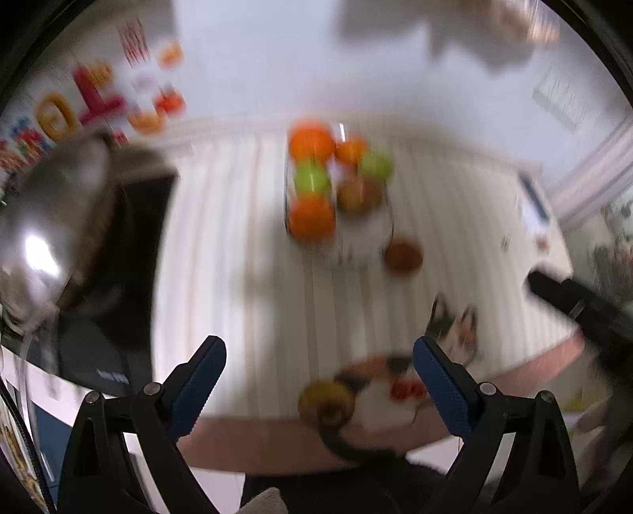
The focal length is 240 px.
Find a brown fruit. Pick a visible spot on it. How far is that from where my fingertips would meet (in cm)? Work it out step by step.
Where the fingertips would meet: at (317, 330), depth ~ 13.1 cm
Brown fruit: at (403, 256), depth ~ 30.9 cm
Forward = object depth - fingertip depth = 30.9 - 13.1 = 17.8 cm
Right of the fingertips ~ 11.4 cm
Down from the fingertips ~ -5.1 cm
Straight-line distance = sqrt(forward**2 + right**2 + down**2) = sqrt(17.8**2 + 11.4**2 + (-5.1)**2) = 21.7 cm
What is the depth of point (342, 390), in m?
0.248
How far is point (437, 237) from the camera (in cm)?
37.7
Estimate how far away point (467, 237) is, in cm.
38.5
